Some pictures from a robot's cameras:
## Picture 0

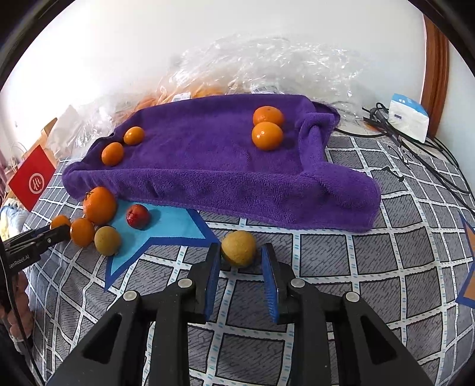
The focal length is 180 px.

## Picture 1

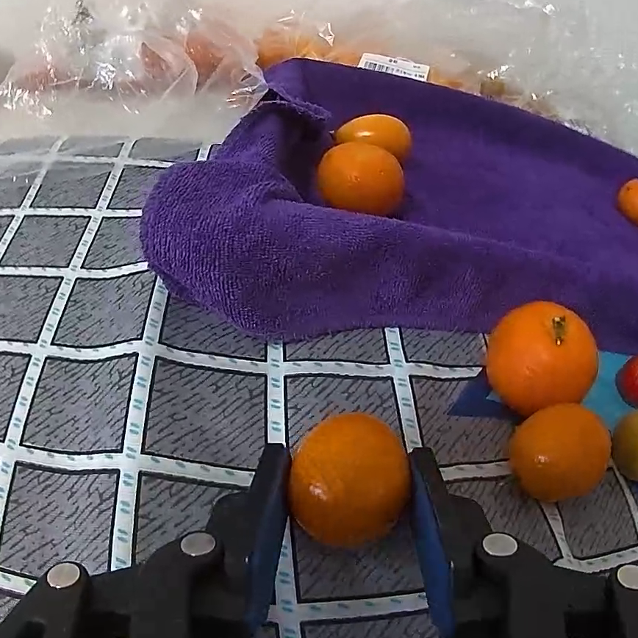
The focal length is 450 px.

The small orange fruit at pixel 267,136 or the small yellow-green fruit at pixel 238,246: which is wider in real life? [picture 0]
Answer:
The small orange fruit.
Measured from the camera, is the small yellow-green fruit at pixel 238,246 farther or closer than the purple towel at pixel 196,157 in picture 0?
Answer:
Closer.
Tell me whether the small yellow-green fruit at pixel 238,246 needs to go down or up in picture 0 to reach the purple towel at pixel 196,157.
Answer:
Up.
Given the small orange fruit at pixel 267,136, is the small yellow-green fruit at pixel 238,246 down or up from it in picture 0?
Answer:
Down.
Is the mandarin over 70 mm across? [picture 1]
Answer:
No.
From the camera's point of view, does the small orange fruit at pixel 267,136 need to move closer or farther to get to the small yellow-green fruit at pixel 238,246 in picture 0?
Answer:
Closer.
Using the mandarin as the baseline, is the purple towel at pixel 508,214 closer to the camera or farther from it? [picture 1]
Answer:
Farther.
